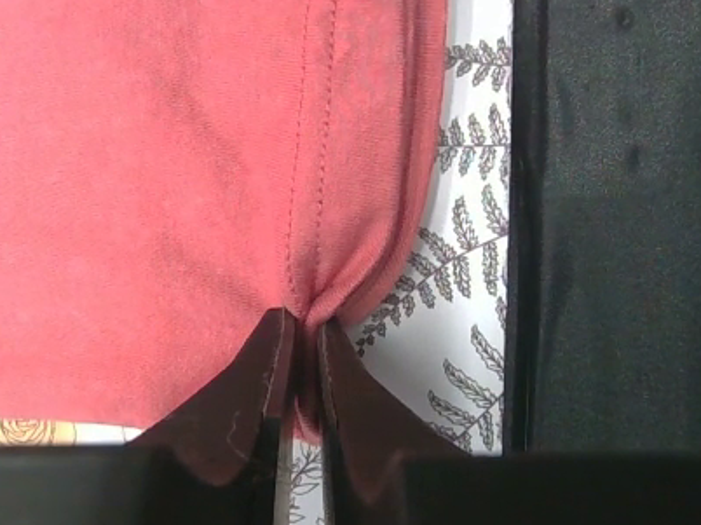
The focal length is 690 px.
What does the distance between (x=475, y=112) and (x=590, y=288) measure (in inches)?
1.74

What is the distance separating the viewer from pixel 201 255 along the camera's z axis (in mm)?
152

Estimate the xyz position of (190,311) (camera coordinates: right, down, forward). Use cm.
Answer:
(-3.6, 1.1, 15.4)

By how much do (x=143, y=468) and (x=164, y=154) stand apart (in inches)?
4.75

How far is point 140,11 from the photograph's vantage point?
147 millimetres

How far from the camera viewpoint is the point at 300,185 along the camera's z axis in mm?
142

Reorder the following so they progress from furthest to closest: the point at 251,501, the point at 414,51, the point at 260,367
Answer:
the point at 414,51, the point at 260,367, the point at 251,501

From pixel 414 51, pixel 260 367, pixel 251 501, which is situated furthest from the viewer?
pixel 414 51

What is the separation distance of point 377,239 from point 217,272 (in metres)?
0.037

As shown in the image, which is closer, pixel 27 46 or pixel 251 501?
pixel 251 501

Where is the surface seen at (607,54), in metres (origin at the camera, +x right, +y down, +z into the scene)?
(0.052, -0.042, 0.140)

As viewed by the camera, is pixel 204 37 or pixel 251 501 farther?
pixel 204 37

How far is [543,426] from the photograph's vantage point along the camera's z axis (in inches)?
5.98

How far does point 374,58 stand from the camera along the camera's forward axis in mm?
140

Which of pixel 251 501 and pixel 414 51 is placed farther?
pixel 414 51

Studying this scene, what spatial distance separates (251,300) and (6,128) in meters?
0.071

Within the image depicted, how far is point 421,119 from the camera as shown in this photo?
143mm

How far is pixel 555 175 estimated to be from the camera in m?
0.145

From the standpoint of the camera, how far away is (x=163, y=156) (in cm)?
15.0

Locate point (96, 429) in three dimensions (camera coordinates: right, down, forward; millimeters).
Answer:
(-61, 40, 163)

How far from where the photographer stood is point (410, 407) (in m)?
0.093

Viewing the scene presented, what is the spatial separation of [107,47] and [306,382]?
0.282 feet
